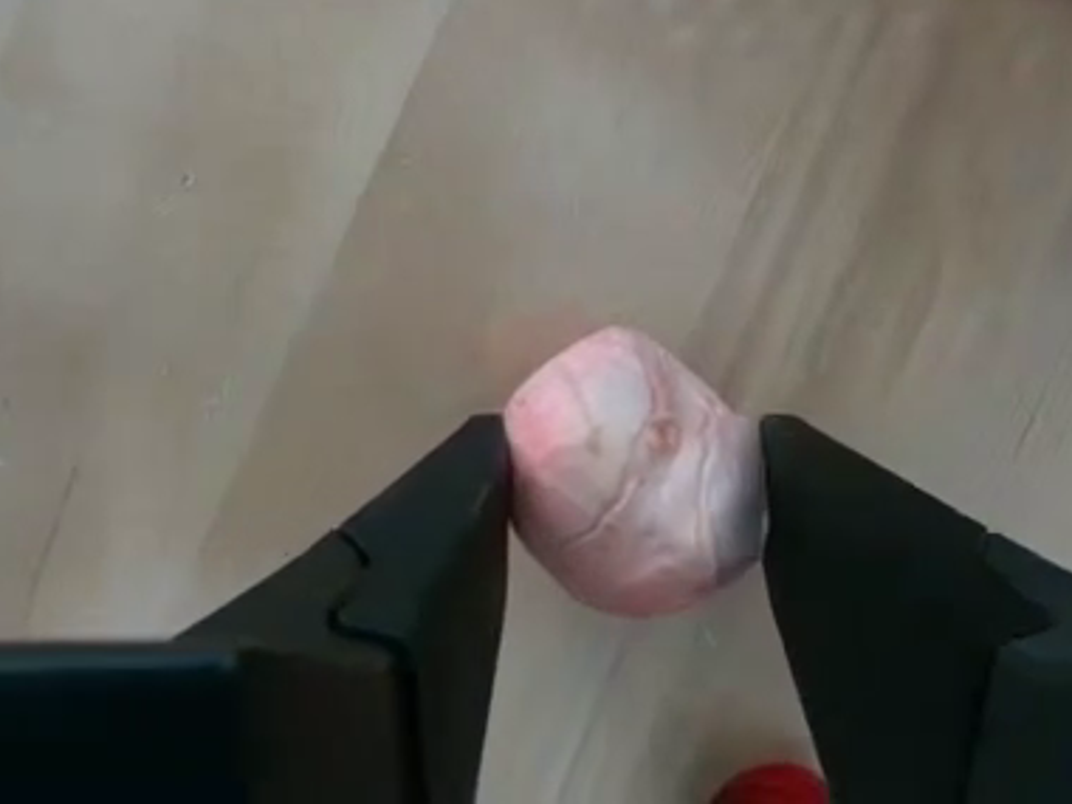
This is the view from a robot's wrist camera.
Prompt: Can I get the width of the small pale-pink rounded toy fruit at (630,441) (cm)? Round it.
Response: 3

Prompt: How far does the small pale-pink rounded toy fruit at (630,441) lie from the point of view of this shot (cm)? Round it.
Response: 10

